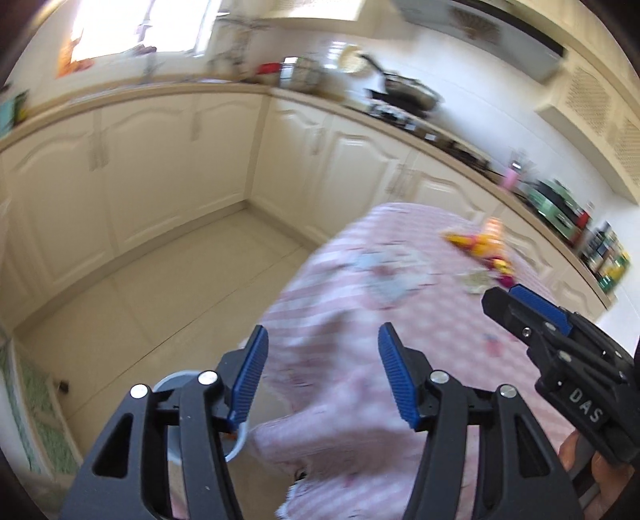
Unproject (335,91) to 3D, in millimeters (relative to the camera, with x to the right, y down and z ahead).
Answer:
(84, -1185, 1350)

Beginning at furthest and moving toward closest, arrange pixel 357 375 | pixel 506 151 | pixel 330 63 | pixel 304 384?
pixel 330 63 > pixel 506 151 > pixel 304 384 > pixel 357 375

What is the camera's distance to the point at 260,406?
0.712 m

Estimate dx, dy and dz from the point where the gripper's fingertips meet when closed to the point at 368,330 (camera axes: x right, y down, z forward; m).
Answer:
(0.037, 0.016, 0.059)

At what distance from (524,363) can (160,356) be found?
3.263 ft

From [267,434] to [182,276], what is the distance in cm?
88.1

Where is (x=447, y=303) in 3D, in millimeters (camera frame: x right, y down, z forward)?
(135, 40, 241)

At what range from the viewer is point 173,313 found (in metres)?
0.858

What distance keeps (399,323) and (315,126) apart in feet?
3.533

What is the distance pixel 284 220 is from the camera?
1.380m

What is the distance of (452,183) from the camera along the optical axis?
2.688ft

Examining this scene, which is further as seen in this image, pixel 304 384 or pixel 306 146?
pixel 306 146

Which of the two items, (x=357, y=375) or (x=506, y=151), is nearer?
(x=357, y=375)

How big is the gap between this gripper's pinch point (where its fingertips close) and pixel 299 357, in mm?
195

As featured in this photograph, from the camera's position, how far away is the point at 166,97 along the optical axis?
2.041ft

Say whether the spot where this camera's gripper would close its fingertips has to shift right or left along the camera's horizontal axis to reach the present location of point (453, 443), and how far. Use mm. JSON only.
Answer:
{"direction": "right", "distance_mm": 35}

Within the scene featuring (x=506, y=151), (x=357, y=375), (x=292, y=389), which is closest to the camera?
(x=357, y=375)

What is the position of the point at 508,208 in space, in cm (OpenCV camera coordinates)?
(71.1, -22.6, 72.7)

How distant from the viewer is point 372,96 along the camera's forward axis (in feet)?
3.118

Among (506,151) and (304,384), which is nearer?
(304,384)

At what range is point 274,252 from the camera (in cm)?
130.7

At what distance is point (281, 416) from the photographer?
2.321 feet

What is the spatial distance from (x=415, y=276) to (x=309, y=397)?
246 millimetres

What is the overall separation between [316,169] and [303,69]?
30.11 inches

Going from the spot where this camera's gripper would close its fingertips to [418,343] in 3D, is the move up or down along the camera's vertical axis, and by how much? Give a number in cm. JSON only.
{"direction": "down", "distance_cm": 2.9}

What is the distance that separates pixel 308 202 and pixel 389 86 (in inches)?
28.87

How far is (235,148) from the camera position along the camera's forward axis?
1.113 meters
